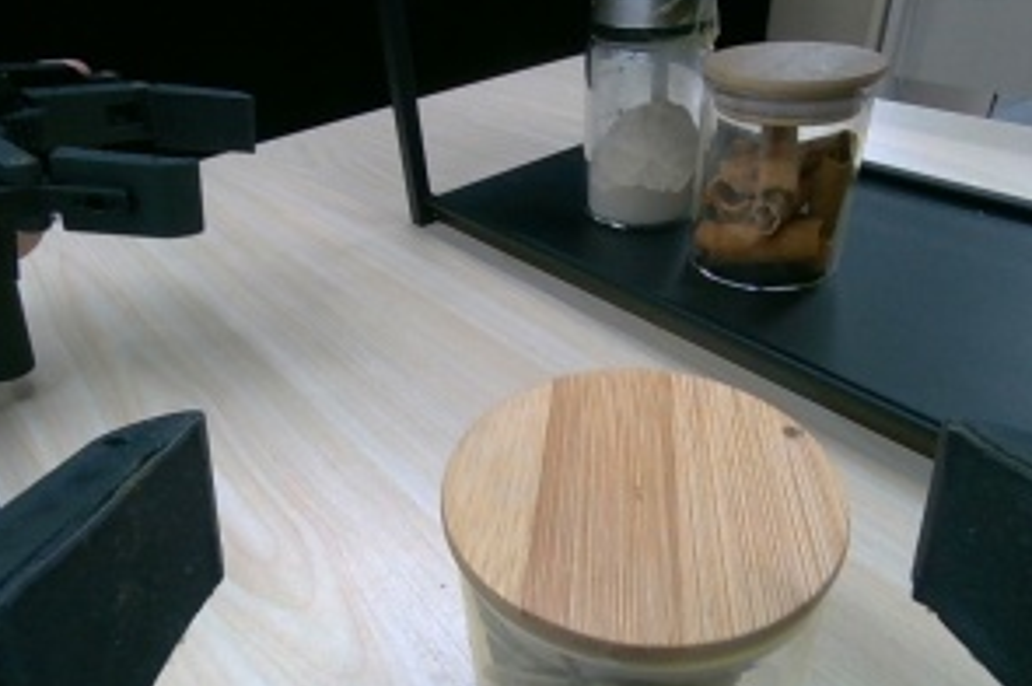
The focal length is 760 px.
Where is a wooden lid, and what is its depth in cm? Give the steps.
Location: (645, 509)
Opposite edges: (446, 516), (844, 516)
Size in pixels = 844 − 446 = 398 px
True size ≈ 6.8 cm
Depth = focal length × true size / size in pixels = 760 × 6.8 / 398 = 13.0 cm
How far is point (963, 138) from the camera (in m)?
0.550
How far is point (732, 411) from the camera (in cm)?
15.4
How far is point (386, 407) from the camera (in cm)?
32.5
